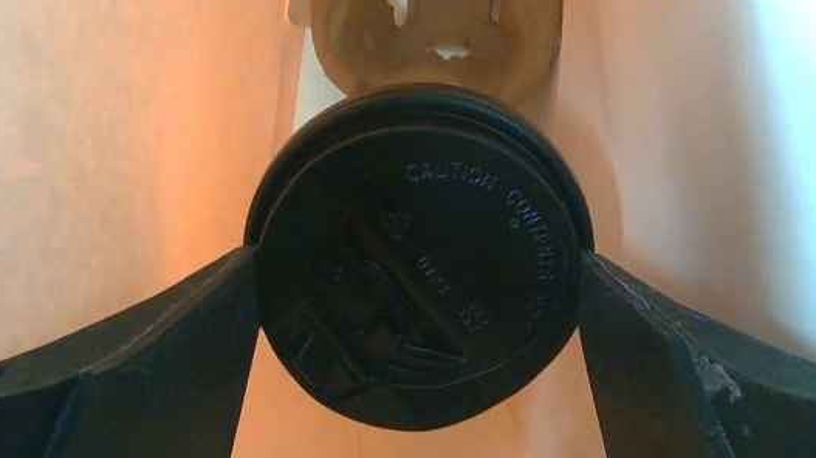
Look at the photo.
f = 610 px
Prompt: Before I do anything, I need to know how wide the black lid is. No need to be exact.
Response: About 0.08 metres

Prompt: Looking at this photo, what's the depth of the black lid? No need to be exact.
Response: About 0.14 metres

